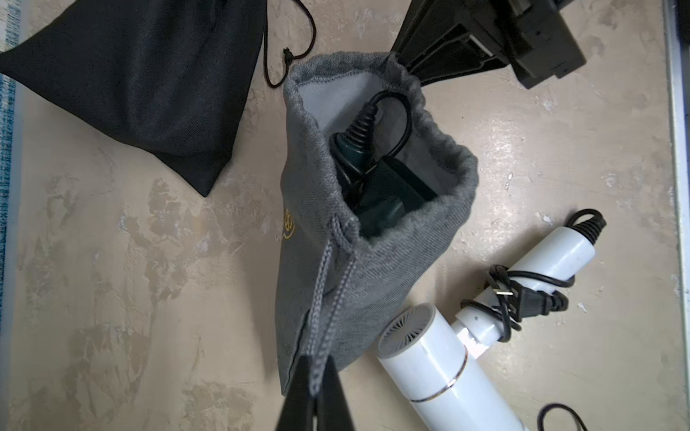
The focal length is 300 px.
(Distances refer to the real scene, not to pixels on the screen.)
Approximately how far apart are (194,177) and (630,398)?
46.3 centimetres

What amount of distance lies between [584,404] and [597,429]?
22 millimetres

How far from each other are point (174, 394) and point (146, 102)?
0.924 feet

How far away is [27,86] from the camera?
22.3 cm

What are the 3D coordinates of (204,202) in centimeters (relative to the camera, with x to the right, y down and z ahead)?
(-15.5, -1.3, 31.4)

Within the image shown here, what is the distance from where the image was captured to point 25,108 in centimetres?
32.5

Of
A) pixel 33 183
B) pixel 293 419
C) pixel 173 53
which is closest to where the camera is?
pixel 293 419

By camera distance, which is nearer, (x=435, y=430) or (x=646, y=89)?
(x=435, y=430)

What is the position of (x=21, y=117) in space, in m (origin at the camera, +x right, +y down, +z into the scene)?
(-0.397, -0.113, 0.325)

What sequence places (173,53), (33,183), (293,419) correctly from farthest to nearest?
(33,183) > (173,53) > (293,419)

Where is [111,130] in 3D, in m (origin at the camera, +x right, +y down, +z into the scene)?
(-0.210, -0.072, 0.247)

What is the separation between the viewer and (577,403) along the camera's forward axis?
0.301 metres

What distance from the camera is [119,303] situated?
31.5 centimetres

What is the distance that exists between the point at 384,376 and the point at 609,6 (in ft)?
1.323

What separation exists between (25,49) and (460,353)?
16.75 inches

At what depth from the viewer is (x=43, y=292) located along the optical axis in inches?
12.54

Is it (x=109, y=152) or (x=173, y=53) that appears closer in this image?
(x=173, y=53)

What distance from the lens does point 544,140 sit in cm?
30.6

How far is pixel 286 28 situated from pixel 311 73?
22.0 centimetres

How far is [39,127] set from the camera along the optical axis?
32.3 centimetres

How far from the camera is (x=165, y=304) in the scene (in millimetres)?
314

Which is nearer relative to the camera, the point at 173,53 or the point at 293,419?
the point at 293,419

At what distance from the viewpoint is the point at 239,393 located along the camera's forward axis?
1.015 feet
